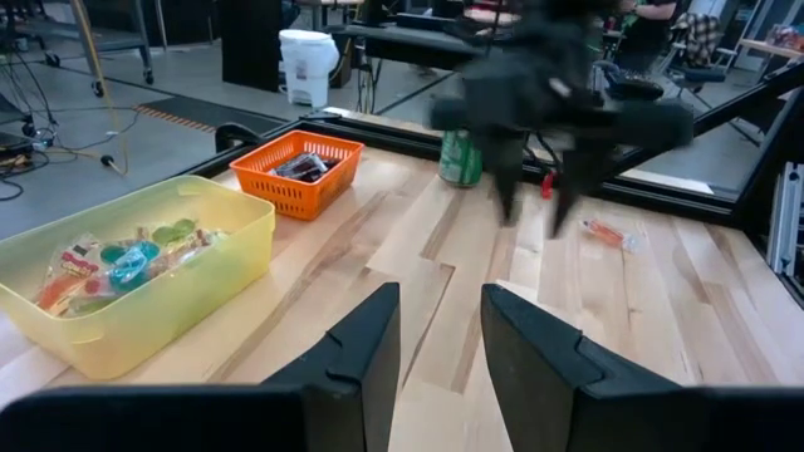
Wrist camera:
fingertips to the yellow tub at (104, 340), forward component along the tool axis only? I'd say 12.3 centimeters.
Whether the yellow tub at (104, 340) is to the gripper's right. Nope.
